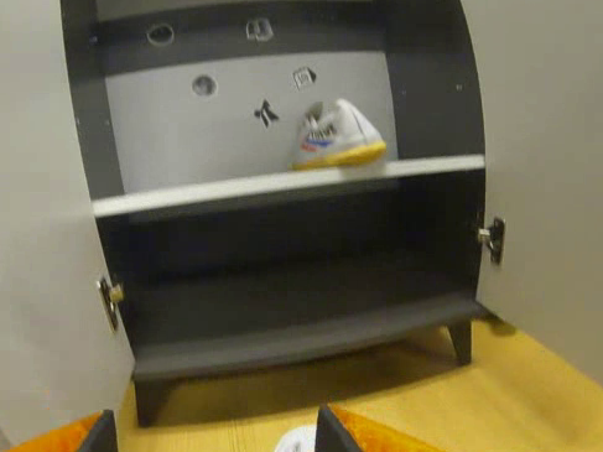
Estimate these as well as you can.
(1) What's the depth to point (x=386, y=435)? A rough figure will do.
Solution: 5 in.
(2) Point (x=51, y=147) is how far from the camera? A rough figure will do.
Solution: 11 in.
(3) What's nearer the camera in this picture, point (x=229, y=170) or point (x=541, y=197)?
Solution: Point (x=541, y=197).
(4) I'd like the distance from the camera to point (x=251, y=242). A rough figure will do.
Solution: 26 in.
(5) Can you tell me whether point (x=94, y=1) or point (x=4, y=238) is closer to the camera?
Solution: Point (x=4, y=238).
